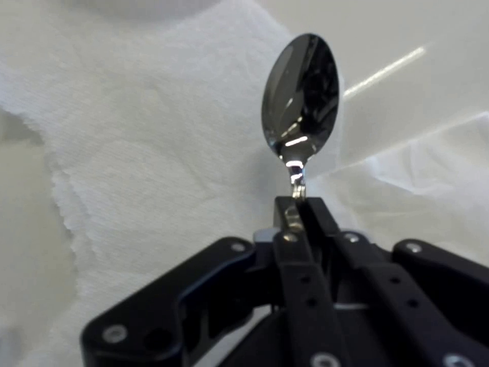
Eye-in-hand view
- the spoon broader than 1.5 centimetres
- Yep
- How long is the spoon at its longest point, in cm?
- 5.7 centimetres
